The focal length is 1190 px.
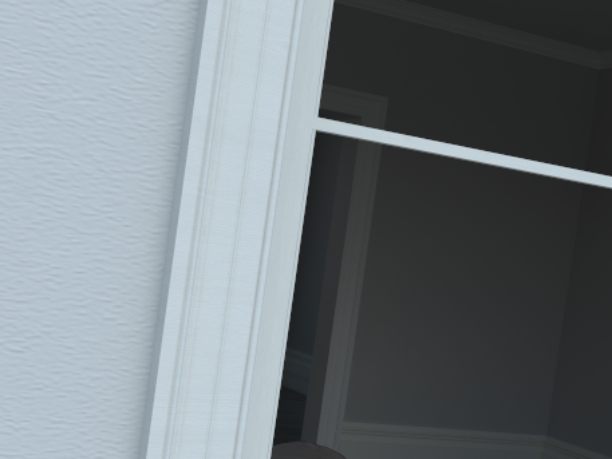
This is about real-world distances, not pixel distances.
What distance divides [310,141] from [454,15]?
5281mm

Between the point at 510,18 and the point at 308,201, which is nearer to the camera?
the point at 510,18

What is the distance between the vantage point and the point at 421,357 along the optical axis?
22.6 feet

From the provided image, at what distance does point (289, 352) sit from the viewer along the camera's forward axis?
11.2 metres

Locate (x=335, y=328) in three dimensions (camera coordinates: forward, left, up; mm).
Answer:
(6655, -165, -556)

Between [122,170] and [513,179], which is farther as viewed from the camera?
[513,179]

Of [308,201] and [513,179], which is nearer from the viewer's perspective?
[513,179]

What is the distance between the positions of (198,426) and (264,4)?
0.53 m

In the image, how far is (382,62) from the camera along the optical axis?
6723mm

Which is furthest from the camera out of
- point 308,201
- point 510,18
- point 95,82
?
point 308,201

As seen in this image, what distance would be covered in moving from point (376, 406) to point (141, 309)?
543 cm

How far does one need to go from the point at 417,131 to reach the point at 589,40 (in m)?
1.17

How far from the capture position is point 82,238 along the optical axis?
56.7 inches

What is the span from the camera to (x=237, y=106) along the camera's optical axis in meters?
1.49

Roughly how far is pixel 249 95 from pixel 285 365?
9.82m

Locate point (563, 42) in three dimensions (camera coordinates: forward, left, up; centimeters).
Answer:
(707, -154, 112)

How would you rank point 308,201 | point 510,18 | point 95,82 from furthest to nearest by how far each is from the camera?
point 308,201, point 510,18, point 95,82

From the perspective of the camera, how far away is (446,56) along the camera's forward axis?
22.6 ft

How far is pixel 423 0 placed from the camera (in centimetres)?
660

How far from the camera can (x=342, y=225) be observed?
265 inches

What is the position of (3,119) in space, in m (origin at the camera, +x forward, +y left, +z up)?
(1.40, 0.34, 0.12)

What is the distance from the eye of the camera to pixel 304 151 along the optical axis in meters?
1.69

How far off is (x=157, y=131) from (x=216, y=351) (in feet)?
0.91
